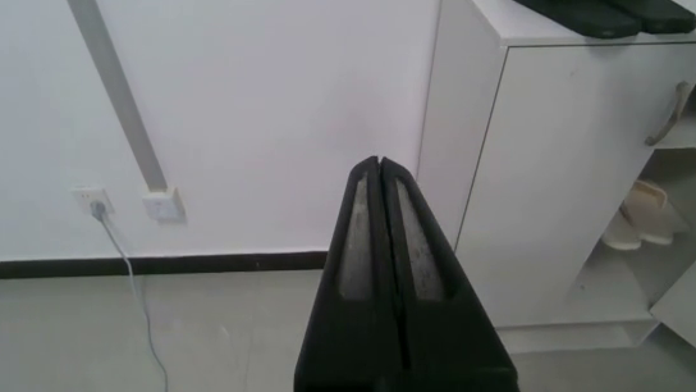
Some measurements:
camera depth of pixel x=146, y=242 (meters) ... 1.048
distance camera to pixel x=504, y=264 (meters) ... 0.726
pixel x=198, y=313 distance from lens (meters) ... 1.057
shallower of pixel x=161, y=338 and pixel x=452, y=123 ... pixel x=452, y=123
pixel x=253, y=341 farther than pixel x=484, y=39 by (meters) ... 0.516
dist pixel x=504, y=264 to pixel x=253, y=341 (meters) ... 0.613
